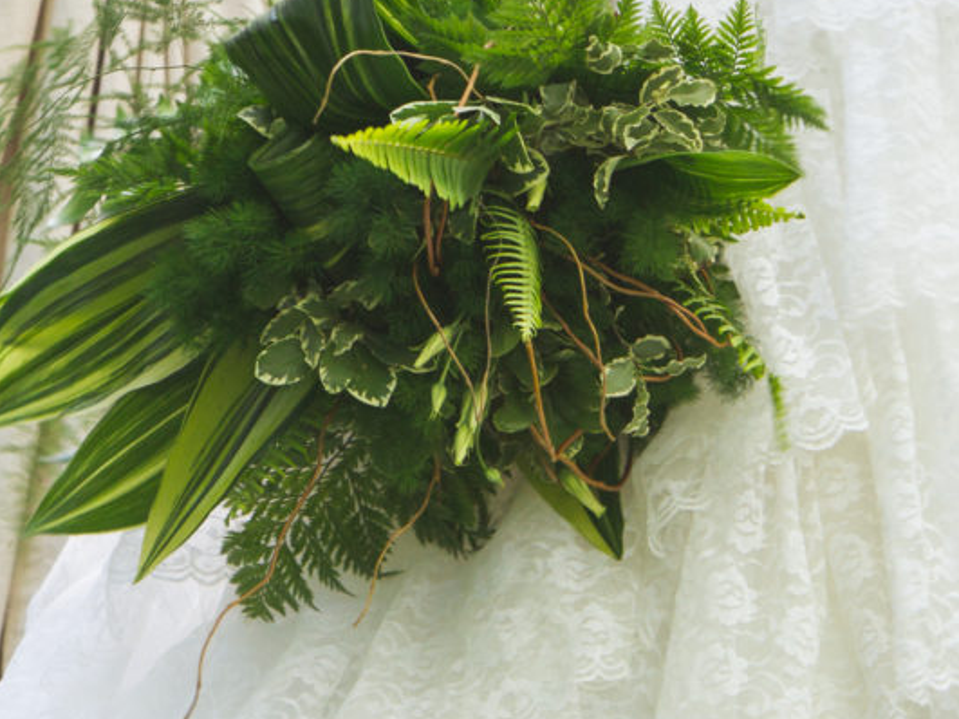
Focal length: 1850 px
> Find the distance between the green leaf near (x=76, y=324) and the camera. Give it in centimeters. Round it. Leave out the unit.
111
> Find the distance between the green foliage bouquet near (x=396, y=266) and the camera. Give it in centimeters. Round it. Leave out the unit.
103
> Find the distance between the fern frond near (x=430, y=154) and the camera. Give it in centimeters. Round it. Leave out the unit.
96
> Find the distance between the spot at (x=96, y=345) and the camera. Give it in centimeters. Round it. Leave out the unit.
111
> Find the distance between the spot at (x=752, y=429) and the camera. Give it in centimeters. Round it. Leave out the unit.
105
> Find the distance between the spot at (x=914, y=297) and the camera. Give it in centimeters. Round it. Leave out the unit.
107
